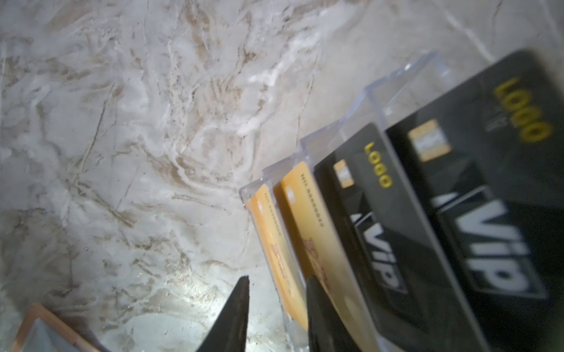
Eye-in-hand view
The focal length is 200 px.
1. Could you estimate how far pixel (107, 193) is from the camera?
Its depth is about 19.2 cm.
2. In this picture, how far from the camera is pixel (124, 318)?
Depth: 17.4 cm.
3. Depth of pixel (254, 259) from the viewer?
It's roughly 16.0 cm from the lens.
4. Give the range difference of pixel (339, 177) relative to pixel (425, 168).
By about 2.2 cm.
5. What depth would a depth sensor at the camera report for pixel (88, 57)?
Depth: 21.4 cm.
